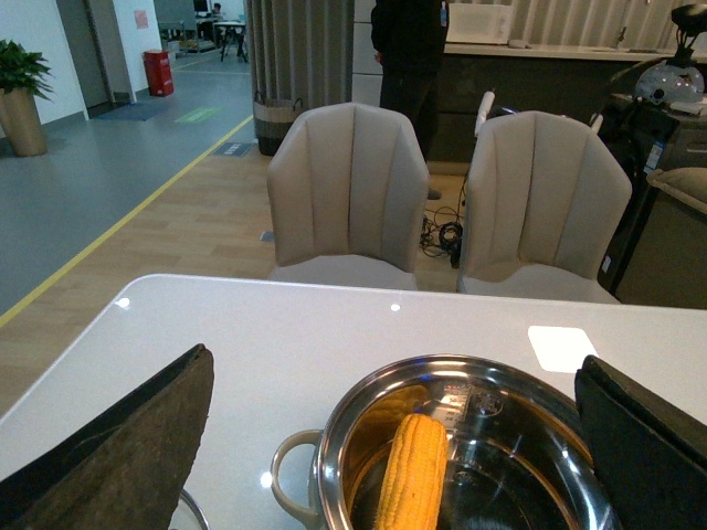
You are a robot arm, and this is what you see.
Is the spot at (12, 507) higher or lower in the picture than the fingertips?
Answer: lower
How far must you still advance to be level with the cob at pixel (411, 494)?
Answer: about 0.122 m
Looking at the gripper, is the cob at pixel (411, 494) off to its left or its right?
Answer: right
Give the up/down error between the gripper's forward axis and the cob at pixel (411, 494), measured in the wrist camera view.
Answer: down: 0.236 m
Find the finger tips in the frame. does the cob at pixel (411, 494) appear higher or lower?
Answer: lower
